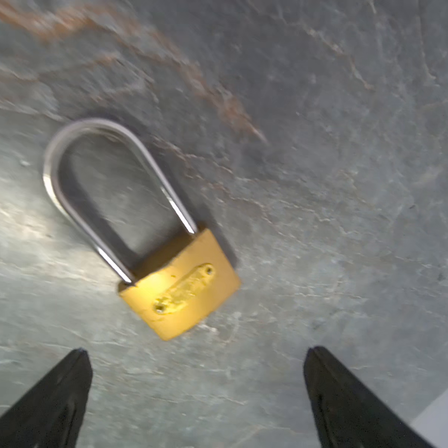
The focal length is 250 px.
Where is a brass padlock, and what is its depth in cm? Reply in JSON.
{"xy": [187, 277], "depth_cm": 13.4}
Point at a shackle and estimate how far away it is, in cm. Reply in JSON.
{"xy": [102, 126], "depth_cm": 10.8}
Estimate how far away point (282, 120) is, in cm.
13.3
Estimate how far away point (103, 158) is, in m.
0.11
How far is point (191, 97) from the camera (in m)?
0.12
